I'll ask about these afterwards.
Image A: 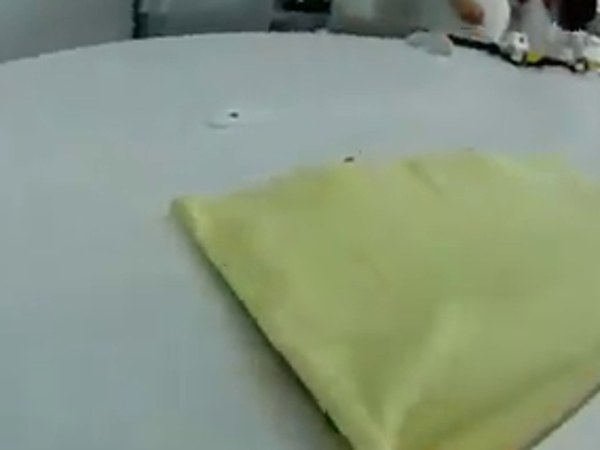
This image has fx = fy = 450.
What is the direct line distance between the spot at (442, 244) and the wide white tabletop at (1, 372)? 22.8 cm
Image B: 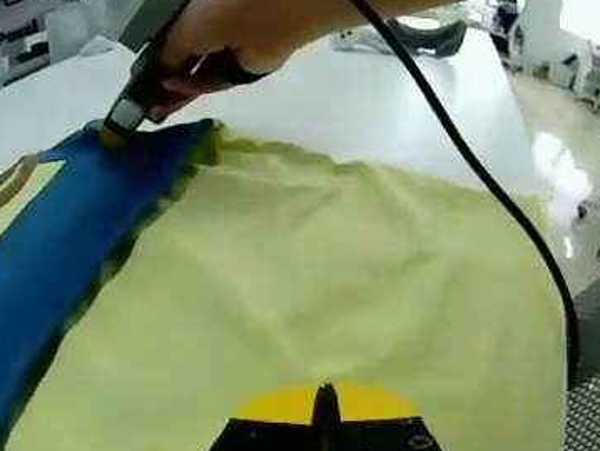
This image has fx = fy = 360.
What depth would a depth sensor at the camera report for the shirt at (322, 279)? 16.1 cm
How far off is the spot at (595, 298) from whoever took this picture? 13.4 cm
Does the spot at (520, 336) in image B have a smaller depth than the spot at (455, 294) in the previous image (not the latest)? yes
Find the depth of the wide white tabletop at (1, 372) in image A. 15.0 cm
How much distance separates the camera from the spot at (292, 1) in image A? 230.8 cm
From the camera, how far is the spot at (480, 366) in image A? 15.9 cm
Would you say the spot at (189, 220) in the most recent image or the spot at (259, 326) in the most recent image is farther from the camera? the spot at (189, 220) in the most recent image
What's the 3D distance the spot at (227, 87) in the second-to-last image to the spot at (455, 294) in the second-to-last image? 41.0 cm
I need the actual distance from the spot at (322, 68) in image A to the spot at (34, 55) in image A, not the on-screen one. 215.3 cm
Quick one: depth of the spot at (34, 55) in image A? 202.4 cm
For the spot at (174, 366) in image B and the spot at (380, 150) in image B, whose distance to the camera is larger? the spot at (380, 150) in image B
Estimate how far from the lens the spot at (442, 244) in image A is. 23.6 cm
